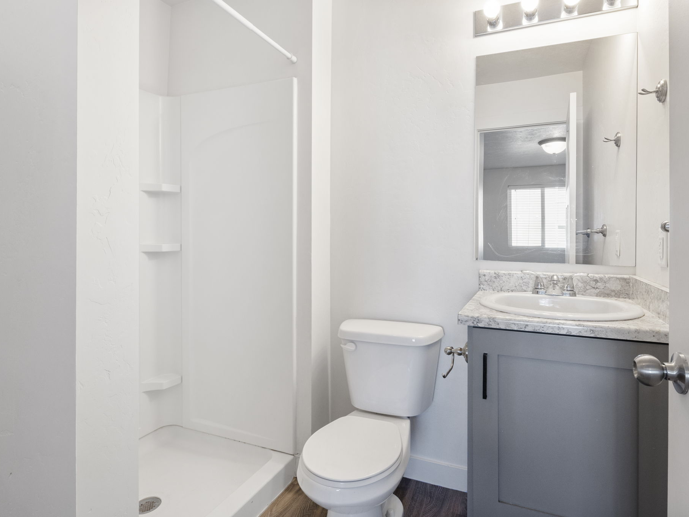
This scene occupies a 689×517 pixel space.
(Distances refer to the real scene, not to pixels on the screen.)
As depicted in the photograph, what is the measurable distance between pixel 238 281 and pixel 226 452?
900 mm

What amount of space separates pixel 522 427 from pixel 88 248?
52.1 inches

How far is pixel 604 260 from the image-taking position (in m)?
1.61

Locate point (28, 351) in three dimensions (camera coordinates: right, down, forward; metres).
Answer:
(-0.63, 0.19, 0.83)

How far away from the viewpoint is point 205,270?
2.28 metres

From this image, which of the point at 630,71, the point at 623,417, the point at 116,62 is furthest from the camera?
the point at 630,71

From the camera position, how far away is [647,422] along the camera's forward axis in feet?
3.65

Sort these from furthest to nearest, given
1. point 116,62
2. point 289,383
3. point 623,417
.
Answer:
point 289,383 > point 623,417 > point 116,62

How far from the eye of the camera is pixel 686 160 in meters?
0.59

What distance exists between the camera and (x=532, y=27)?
172 centimetres

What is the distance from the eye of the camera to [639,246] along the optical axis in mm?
1498

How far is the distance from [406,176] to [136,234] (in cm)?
126

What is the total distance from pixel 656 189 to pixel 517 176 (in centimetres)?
52

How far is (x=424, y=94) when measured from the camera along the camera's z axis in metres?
1.89

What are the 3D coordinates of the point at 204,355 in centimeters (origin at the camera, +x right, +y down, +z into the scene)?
(-79, 55, 230)

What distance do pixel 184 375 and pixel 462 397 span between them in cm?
155

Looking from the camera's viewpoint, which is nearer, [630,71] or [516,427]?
[516,427]

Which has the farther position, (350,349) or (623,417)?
(350,349)

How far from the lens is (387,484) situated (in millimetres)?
1352

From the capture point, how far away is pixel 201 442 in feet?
7.37

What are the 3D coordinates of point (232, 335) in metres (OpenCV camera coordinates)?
(-0.60, 0.41, 2.20)

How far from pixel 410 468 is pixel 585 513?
2.94 feet

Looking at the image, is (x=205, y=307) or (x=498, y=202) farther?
(x=205, y=307)
